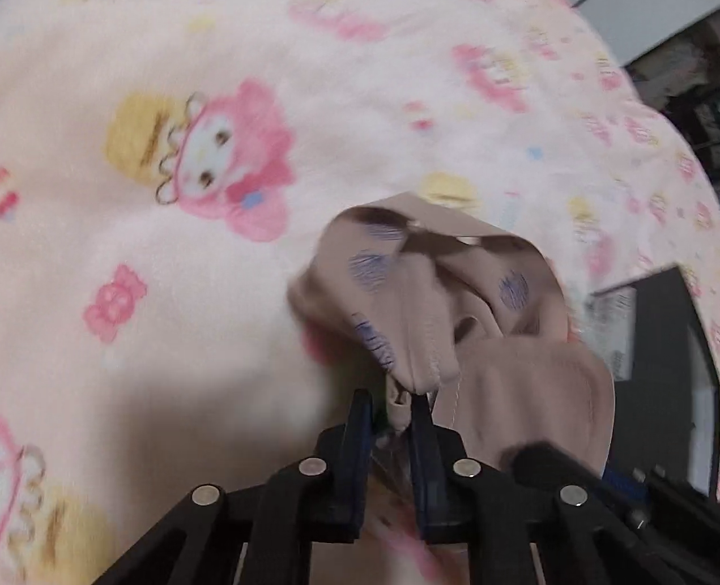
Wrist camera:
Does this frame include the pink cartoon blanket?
Yes.
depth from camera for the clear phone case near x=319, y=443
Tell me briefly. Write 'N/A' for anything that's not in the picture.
N/A
